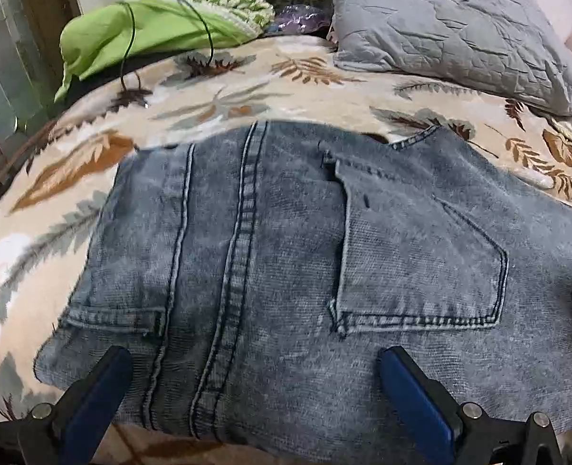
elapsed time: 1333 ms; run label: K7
1. What's the z-distance of the surface at (339, 69) from the camera?
approximately 17.7 inches
2. Which one is closer up, the surface at (178, 138) or the surface at (206, 445)?
the surface at (206, 445)
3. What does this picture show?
A gripper is positioned over a faded denim garment lying on a leaf-patterned cover.
4. What's the z-distance of the surface at (230, 213) from the camera?
approximately 5.9 inches
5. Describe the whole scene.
A piece of faded denim clothing with a visible pocket and stitched seams lies on a cream cover printed with brown and grey leaves. Behind it are a bright green cloth on the left and a grey quilted pillow on the right. Two dark gripper fingers with blue inner surfaces reach in from the bottom edge.
6. Given the leaf-print blanket @ (207, 95) and the stonewashed blue jeans @ (280, 270), return the one closer to the camera.
the stonewashed blue jeans
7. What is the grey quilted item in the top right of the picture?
It looks like a pillow.
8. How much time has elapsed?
The elapsed time is 1333 ms.
